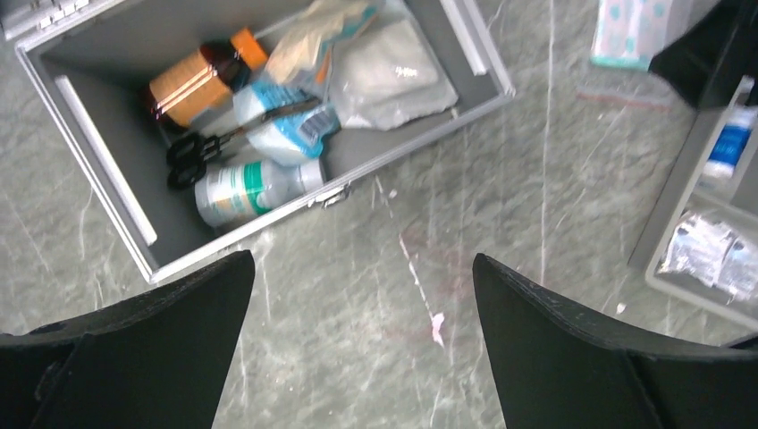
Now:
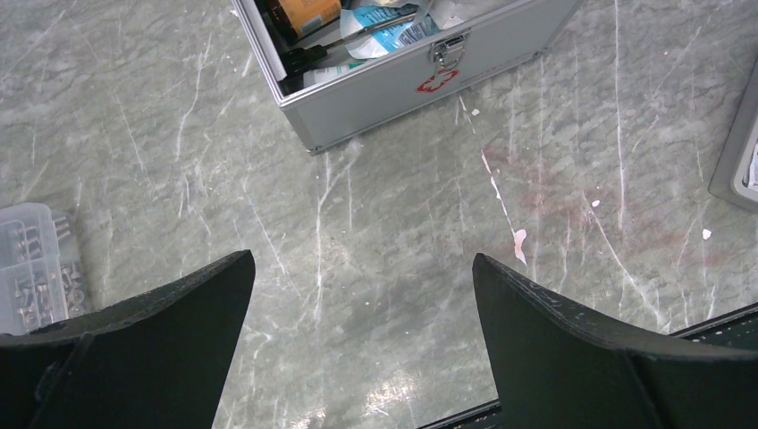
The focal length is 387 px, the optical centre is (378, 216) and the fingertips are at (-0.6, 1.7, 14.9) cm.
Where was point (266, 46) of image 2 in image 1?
[127, 206]
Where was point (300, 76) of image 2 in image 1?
[192, 189]
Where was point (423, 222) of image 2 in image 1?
[341, 311]
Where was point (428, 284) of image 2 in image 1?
[349, 369]
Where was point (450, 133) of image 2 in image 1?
[366, 219]
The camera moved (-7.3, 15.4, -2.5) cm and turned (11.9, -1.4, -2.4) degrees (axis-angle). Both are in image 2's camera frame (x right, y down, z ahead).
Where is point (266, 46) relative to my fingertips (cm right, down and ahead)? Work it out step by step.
Match in image 1: (127, 206)
Lens distortion: small
Corrected for the turn = (127, 206) rotated by (-11.9, 1.4, 2.4) degrees = (136, 276)
Parallax in y = 276 - 46 = 230 px
Pixels from centre = 276 - 216 = 60 px
Depth = (focal length * move down - pixels from centre * move ahead) / parallax = (387 * 15.4 - 60 * (-2.5)) / 230 = (5959.8 - (-150)) / 230 = 6109.8 / 230 = 26.6 cm
Right of the camera = (x - centre x) * depth / focal length = (266 - 378) * 26.6 / 387 = -7.7 cm
Down from the camera = (y - centre y) * depth / focal length = (46 - 216) * 26.6 / 387 = -11.7 cm
From the fingertips = (right, down, depth) - fingertips = (-7.7, -11.7, 26.6) - (-0.6, 1.7, 14.9) = (-7.1, -13.4, 11.7) cm
If I closed now, would that point be between the fingertips? no
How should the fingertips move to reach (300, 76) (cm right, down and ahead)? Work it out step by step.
Match in image 1: (192, 189)
Lens distortion: small
Corrected for the turn = (192, 189) rotated by (-11.9, 1.4, 2.4) degrees = (202, 262)
Parallax in y = 262 - 76 = 186 px
Pixels from centre = 262 - 216 = 46 px
Depth = (focal length * move down - pixels from centre * move ahead) / parallax = (387 * 15.4 - 46 * (-2.5)) / 186 = (5959.8 - (-115)) / 186 = 6074.8 / 186 = 32.7 cm
Right of the camera = (x - centre x) * depth / focal length = (300 - 378) * 32.7 / 387 = -6.6 cm
Down from the camera = (y - centre y) * depth / focal length = (76 - 216) * 32.7 / 387 = -11.8 cm
From the fingertips = (right, down, depth) - fingertips = (-6.6, -11.8, 32.7) - (-0.6, 1.7, 14.9) = (-6.0, -13.5, 17.8) cm
If I closed now, would that point be between the fingertips? no
